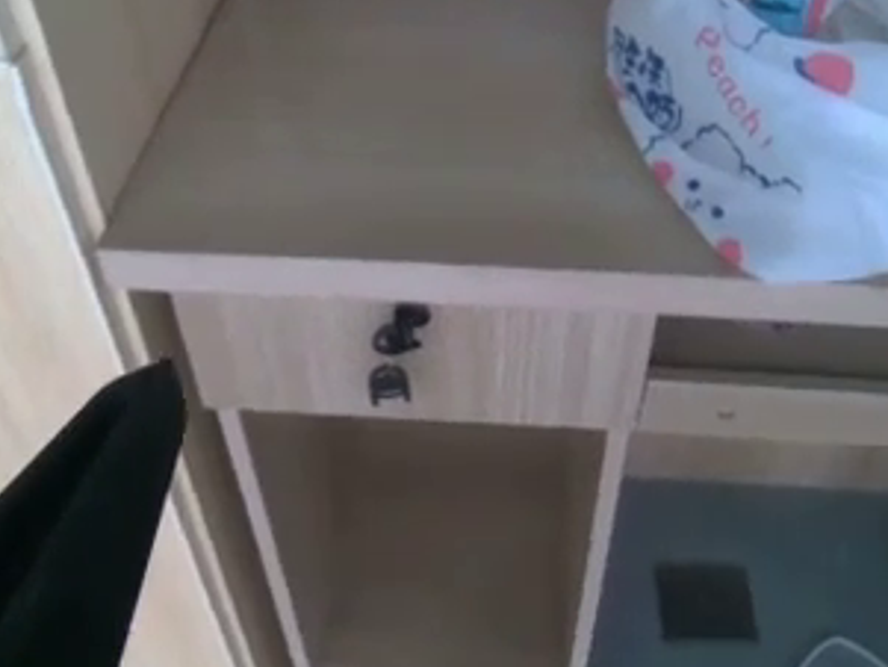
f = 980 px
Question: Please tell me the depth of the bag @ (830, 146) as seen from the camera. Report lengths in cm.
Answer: 47.6 cm.

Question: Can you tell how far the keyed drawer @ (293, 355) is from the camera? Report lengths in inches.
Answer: 23.1 in.

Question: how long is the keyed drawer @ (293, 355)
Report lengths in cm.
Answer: 27.5 cm.

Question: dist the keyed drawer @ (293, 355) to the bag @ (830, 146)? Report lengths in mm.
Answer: 316 mm.

